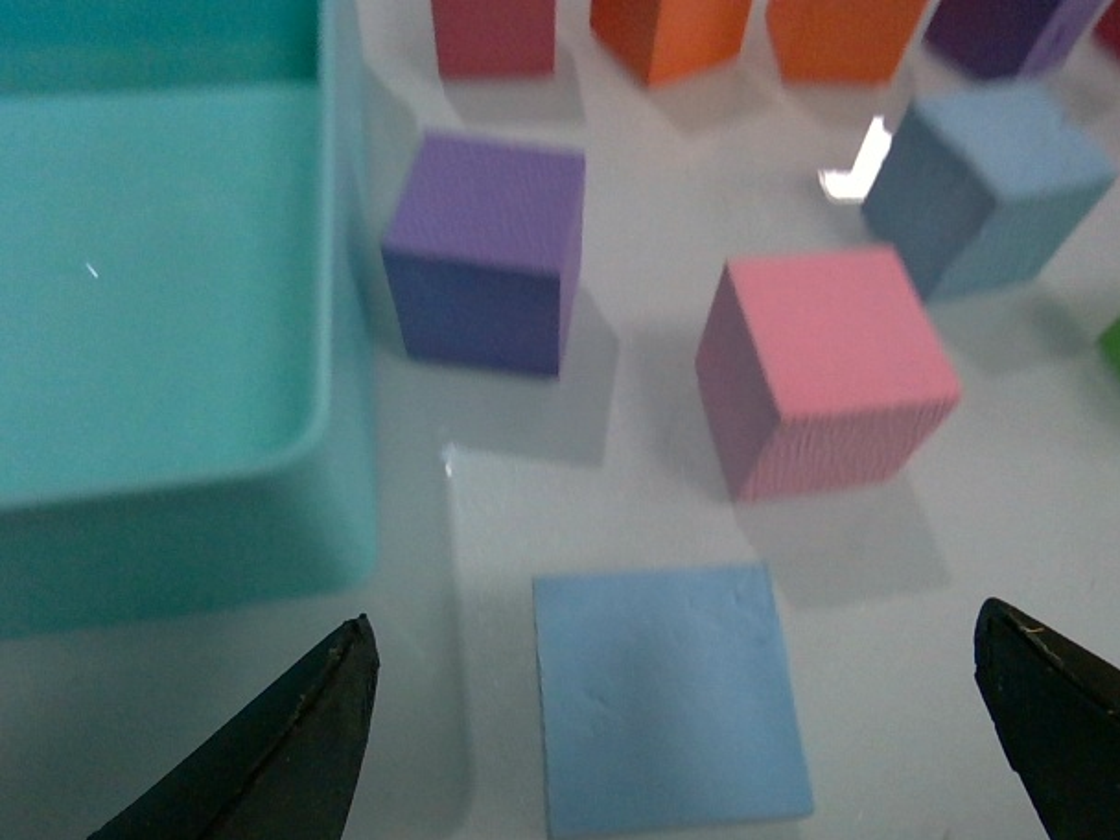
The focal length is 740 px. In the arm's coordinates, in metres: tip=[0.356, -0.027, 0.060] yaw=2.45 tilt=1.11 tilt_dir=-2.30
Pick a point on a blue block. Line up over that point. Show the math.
Blue block: at (665, 676)
Where the gripper would land: (595, 738)
Gap right in the image ≈ 0.017 m
Gap up in the image ≈ 0.014 m
Image right, in the arm's axes = (cos(yaw), sin(yaw)) = (cos(2.45), sin(2.45)) = (-0.770, 0.638)
Image up, in the arm's axes = (-sin(yaw), cos(yaw)) = (-0.638, -0.770)
Move = gap right · image right + gap up · image up = 0.017 · (-0.770, 0.638) + 0.014 · (-0.638, -0.770) = (-0.022, 0.000) m
Goal = tip + move = (0.356, -0.027) + (-0.022, 0.000) = (0.334, -0.027) m
Distance to move = √((-0.022)² + 0.000²) = 0.022 m
Lined up already (within 0.02 m)? 0.022 ≥ 0.02, so no
